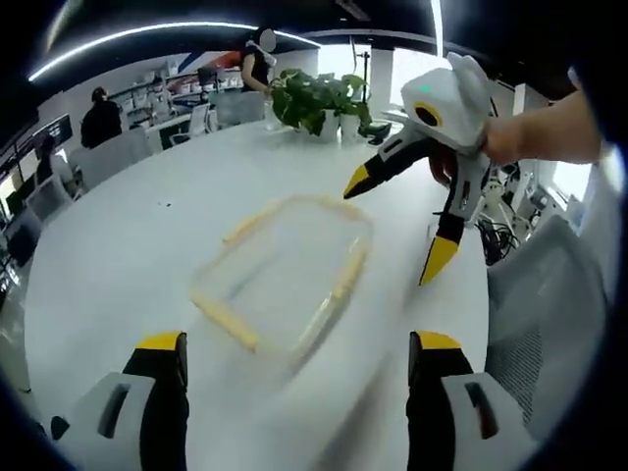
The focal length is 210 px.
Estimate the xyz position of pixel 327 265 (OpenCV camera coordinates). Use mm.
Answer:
(23, 34, 260)

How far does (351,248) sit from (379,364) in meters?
0.160

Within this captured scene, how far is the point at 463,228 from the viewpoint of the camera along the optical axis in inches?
5.92

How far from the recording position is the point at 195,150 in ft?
2.223

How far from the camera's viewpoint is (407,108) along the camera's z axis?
0.153m

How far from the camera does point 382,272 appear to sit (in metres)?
0.253

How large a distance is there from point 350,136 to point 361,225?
0.516 meters

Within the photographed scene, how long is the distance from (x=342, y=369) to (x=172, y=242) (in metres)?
0.297

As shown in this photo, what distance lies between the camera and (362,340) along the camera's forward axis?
0.183m

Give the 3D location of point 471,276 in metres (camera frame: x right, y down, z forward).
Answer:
(0.251, 0.059, 0.244)

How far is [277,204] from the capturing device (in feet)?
1.194

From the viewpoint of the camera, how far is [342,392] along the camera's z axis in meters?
0.143

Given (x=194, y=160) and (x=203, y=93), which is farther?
(x=203, y=93)

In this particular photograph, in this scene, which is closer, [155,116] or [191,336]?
[191,336]

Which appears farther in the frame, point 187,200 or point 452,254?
point 187,200

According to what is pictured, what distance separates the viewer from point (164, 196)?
39.7cm

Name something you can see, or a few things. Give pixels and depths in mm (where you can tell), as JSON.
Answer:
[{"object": "grey chair", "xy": [549, 325]}, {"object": "potted green plant", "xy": [320, 98], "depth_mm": 568}, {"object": "white table", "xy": [118, 255]}, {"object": "clear plastic food container", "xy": [283, 278]}]

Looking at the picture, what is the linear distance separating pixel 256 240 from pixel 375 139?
0.719 meters
